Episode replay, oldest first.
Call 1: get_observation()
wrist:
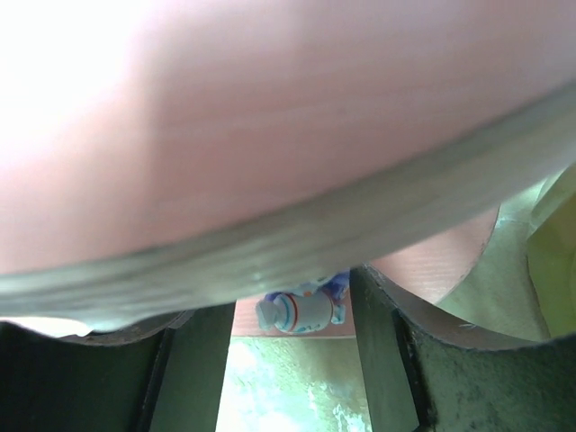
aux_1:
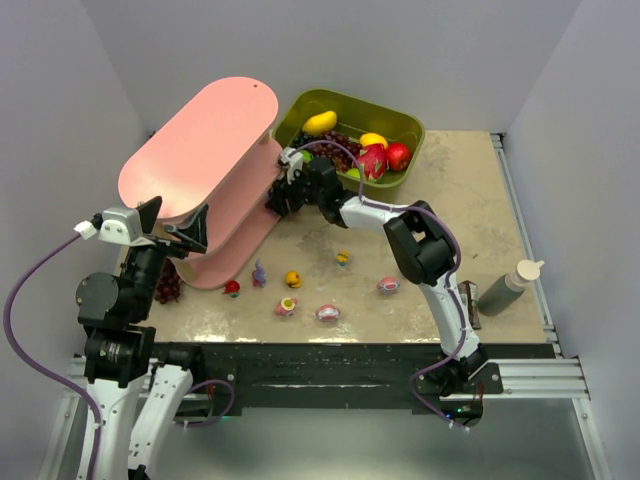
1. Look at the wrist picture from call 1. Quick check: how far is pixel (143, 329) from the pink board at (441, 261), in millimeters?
142
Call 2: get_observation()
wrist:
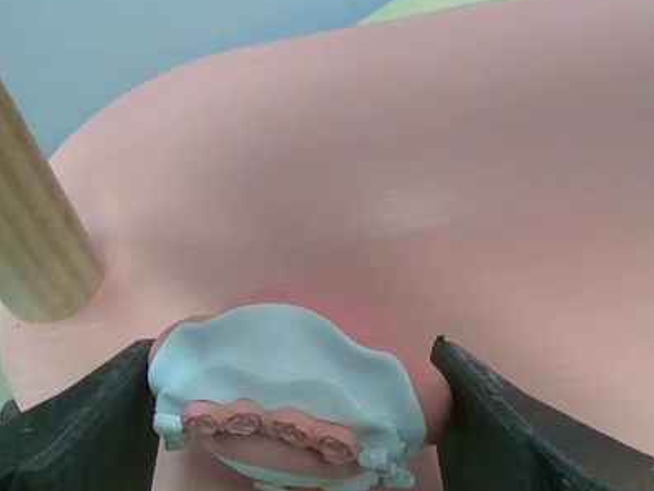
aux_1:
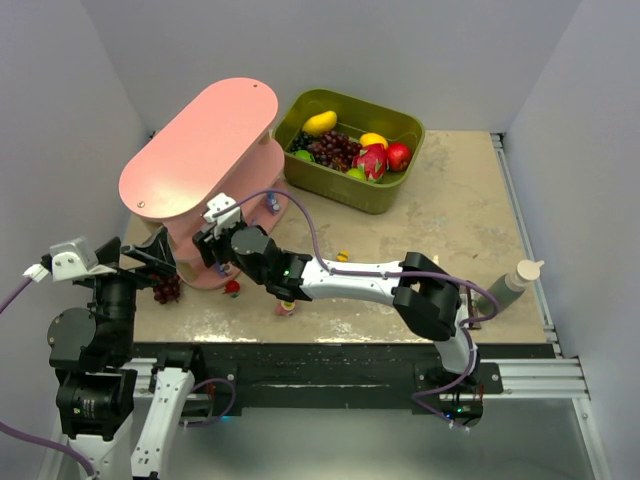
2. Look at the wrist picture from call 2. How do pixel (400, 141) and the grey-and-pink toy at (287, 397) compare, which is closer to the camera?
grey-and-pink toy at (287, 397)
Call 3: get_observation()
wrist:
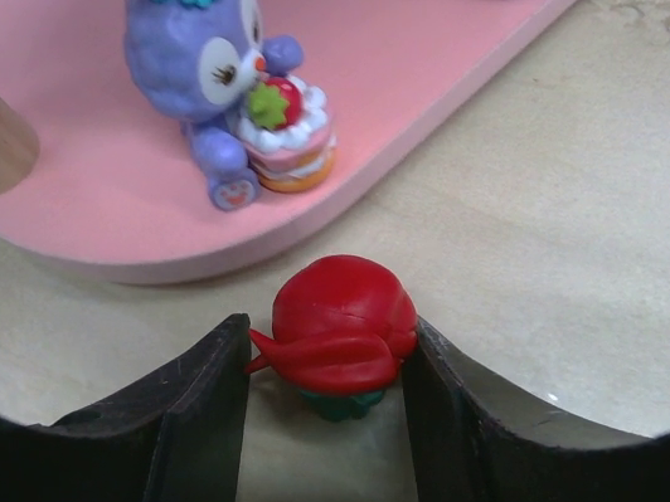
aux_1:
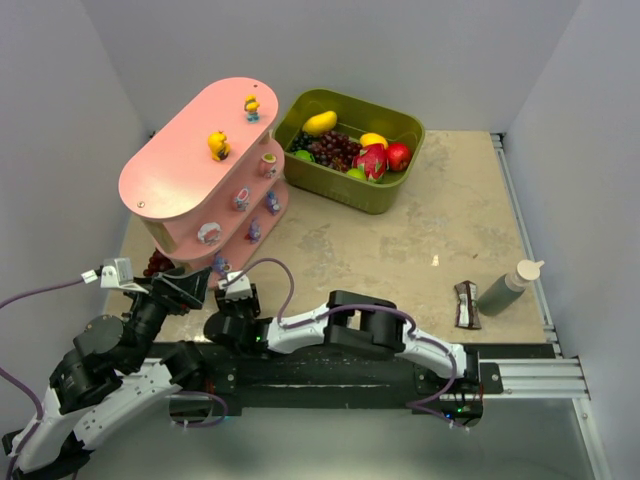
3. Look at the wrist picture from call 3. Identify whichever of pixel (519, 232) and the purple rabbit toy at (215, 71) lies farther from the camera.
pixel (519, 232)
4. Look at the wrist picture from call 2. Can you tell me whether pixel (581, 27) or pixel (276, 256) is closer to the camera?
pixel (276, 256)
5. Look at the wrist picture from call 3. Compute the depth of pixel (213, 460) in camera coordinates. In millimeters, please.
96
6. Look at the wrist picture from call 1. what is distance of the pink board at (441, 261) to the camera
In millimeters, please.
172
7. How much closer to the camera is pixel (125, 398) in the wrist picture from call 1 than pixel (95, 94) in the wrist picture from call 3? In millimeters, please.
107
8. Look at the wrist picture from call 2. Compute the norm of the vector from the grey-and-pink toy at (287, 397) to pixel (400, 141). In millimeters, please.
125
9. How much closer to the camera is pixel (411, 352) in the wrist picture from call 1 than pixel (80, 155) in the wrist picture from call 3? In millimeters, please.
84
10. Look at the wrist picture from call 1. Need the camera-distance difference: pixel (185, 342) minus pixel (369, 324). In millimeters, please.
-27
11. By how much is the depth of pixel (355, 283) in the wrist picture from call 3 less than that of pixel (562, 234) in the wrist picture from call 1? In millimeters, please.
22
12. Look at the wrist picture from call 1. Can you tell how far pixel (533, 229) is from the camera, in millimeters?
162
